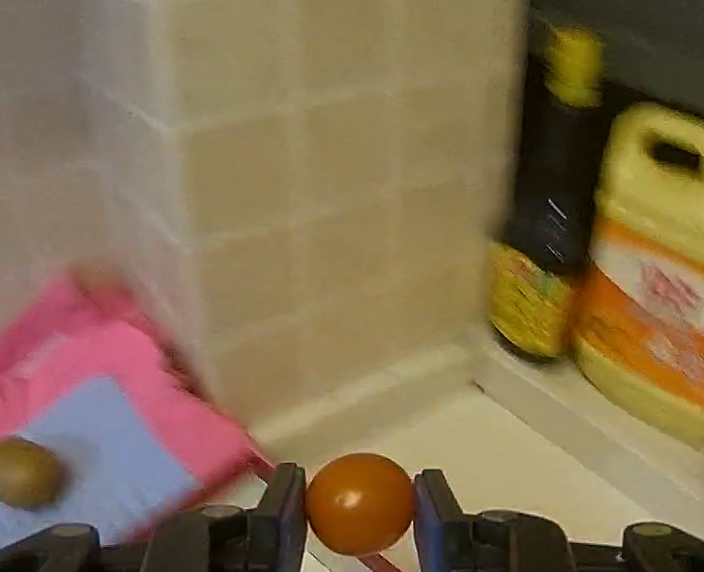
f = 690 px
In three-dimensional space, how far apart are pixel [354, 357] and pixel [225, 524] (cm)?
44.0
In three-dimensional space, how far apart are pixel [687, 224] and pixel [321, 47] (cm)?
25.8
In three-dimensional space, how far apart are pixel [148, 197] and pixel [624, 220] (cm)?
32.3
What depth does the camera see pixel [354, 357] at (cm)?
53.5
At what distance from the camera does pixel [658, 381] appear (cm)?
47.4
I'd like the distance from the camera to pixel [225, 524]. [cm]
9.6
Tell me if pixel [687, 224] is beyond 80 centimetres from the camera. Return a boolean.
false
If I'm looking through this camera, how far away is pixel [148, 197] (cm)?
44.5
